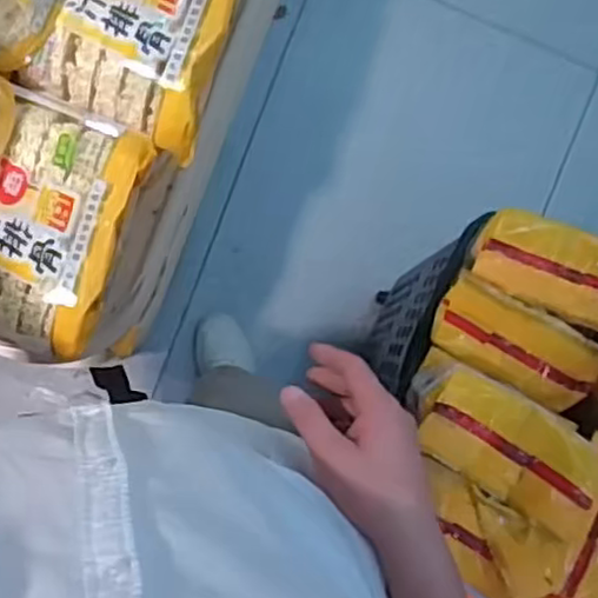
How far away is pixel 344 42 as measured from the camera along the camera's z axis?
1.570 m

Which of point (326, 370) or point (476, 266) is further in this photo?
point (476, 266)

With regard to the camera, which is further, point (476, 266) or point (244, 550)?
point (476, 266)

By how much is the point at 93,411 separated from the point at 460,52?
4.311 feet

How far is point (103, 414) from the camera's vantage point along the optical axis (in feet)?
1.593

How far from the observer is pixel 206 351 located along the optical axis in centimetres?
154.1

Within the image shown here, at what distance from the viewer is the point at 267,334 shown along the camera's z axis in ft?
5.310

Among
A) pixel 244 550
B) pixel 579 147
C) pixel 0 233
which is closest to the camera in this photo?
pixel 244 550

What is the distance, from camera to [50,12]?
2.139 ft

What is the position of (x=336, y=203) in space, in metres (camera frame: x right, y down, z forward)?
(0.067, -0.178, 1.633)

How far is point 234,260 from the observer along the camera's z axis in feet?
5.099

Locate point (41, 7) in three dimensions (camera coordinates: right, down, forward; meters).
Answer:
(-0.200, -0.220, 0.639)

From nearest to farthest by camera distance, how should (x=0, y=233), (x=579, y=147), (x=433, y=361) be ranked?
(x=0, y=233)
(x=433, y=361)
(x=579, y=147)

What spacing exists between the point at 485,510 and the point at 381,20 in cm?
109.8

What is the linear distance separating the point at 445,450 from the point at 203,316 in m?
0.803

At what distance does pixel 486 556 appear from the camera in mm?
823

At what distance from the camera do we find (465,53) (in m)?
1.625

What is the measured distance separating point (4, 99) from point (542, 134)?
3.983 feet

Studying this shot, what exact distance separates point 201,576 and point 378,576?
233 millimetres

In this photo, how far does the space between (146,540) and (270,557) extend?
0.062m

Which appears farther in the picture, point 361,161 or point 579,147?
point 579,147

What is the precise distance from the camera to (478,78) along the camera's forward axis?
163.3 centimetres

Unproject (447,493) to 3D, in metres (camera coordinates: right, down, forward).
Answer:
(0.155, 0.205, 0.831)
